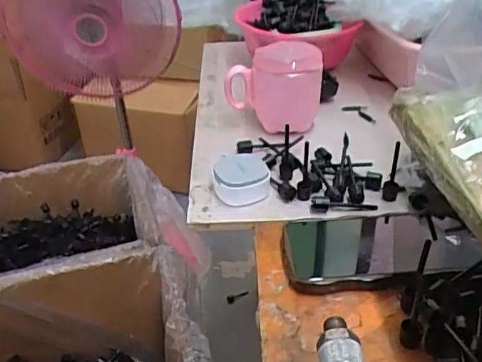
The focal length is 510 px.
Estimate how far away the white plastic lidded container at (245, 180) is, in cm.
52.1
